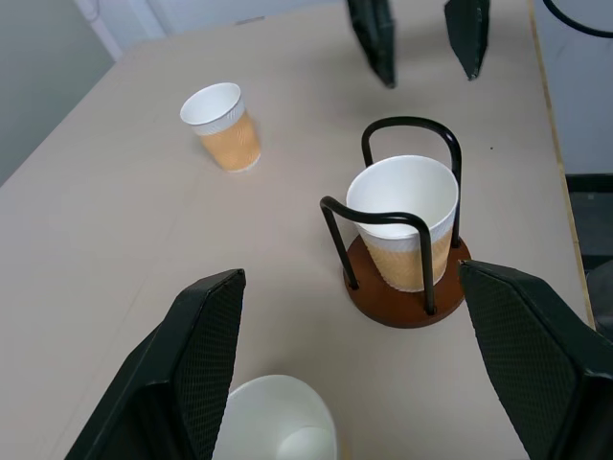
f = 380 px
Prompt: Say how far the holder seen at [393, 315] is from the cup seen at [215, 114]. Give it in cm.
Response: I get 28.5cm.

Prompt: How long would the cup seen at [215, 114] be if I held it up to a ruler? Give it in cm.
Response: My estimate is 9.6cm.

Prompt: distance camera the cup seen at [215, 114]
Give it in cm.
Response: It's 41.4cm away.

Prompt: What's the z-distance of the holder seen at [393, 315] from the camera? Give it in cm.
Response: It's 28.0cm away.

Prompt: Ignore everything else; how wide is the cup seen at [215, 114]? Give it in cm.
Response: I'd estimate 5.6cm.

